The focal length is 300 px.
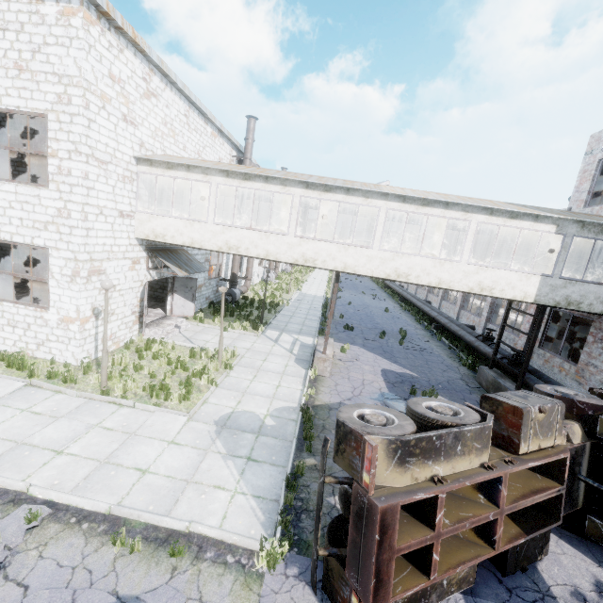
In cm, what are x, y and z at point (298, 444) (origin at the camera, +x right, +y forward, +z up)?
(-9, 823, -389)

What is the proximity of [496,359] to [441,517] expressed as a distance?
12.0m

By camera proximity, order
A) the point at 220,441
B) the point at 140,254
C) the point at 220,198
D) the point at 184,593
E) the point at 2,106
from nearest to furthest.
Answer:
1. the point at 184,593
2. the point at 220,441
3. the point at 2,106
4. the point at 140,254
5. the point at 220,198

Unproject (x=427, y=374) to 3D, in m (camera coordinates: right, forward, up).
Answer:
(6.16, 14.77, -3.58)

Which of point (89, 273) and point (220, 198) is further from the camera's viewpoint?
point (220, 198)

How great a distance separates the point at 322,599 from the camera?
471 cm

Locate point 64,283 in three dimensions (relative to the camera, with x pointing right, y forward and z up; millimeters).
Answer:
(-7829, 9961, 607)

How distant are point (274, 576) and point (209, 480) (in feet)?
7.77

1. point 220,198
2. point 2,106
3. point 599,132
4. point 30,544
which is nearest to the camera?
point 30,544

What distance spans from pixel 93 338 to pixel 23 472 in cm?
561

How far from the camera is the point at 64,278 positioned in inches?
391

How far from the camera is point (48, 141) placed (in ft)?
30.1

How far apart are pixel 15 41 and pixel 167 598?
46.4 ft

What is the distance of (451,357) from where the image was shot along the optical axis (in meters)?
18.0

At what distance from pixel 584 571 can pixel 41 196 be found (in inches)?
652

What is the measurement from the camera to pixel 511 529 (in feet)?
17.9

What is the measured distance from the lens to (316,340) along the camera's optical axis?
16.6m

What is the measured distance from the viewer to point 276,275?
38.8 metres

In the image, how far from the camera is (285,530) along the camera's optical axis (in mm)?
5723

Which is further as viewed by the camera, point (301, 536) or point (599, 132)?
point (599, 132)

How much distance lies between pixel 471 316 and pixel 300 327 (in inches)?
539

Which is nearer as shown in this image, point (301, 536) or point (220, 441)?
point (301, 536)

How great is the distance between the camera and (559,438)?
591 cm
